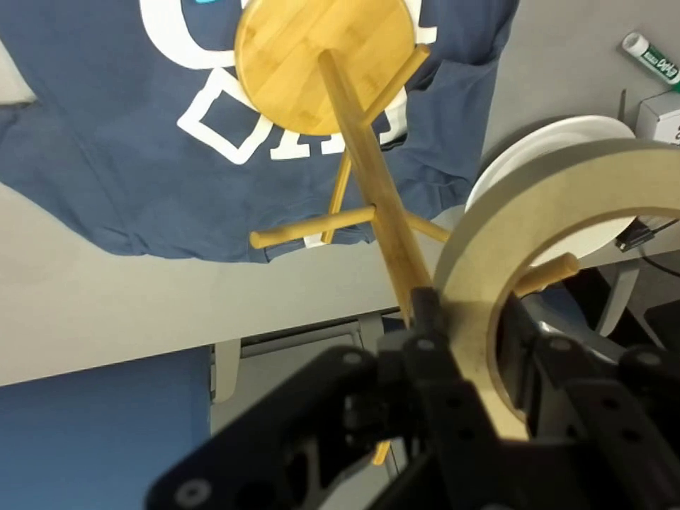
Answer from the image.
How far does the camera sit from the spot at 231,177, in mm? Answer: 561 mm or so.
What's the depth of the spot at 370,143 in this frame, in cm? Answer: 37.1 cm or so.
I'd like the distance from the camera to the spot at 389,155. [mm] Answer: Close to 562 mm.
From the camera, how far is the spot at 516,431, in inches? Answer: It's roughly 6.5 in from the lens.
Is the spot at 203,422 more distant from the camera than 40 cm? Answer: Yes.
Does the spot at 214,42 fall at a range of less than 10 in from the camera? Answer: No.
